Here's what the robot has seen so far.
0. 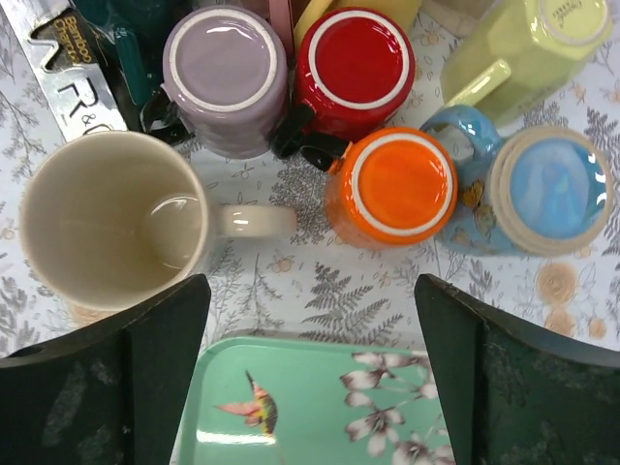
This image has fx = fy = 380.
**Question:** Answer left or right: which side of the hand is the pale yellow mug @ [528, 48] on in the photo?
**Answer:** right

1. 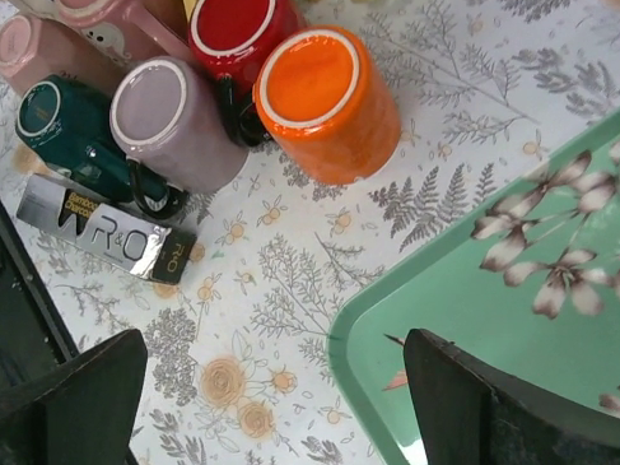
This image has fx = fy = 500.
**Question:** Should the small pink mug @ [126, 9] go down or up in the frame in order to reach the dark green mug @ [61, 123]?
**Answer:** down

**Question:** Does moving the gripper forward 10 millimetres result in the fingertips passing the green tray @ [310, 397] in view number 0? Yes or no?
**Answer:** no

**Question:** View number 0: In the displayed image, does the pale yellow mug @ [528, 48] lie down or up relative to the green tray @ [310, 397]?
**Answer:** up

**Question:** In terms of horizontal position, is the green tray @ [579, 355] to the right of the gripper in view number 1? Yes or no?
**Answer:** yes

